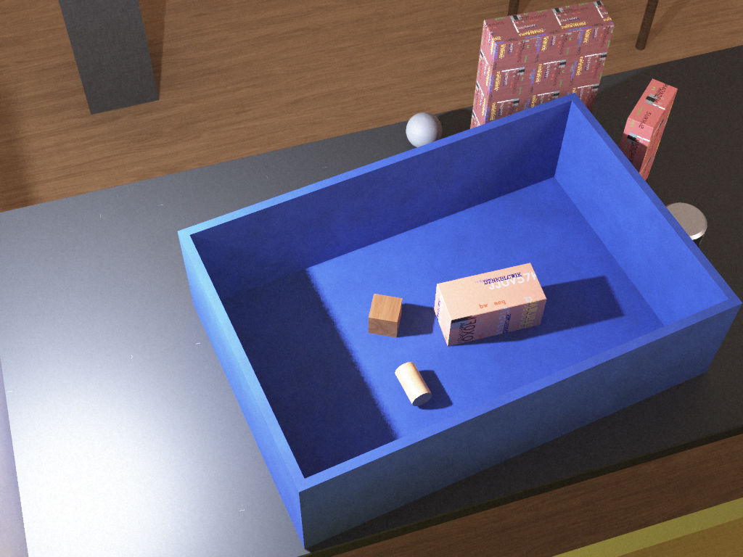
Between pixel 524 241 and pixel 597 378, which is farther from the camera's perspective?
pixel 524 241

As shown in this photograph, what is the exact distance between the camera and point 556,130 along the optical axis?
1596 mm

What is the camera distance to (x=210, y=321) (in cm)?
142.2

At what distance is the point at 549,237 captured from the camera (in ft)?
5.32

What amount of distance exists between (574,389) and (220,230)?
497mm

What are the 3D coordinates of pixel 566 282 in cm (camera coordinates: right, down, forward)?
(28.2, 0.6, 157.6)

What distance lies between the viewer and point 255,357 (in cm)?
149.7

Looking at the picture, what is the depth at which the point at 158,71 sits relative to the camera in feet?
10.10

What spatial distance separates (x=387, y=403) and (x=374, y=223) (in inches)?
10.74

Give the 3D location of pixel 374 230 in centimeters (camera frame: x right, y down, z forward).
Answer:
(0.5, -7.0, 158.6)

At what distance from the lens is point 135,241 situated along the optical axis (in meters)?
1.61

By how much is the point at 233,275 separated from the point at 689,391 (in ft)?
2.12

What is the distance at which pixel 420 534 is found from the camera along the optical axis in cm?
230.0

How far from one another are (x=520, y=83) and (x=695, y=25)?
1.90 metres

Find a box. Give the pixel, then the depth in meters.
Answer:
(647,125), 1.499 meters

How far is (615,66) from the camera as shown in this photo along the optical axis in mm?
3112

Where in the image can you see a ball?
(424, 129)

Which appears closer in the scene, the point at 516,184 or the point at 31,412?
the point at 31,412
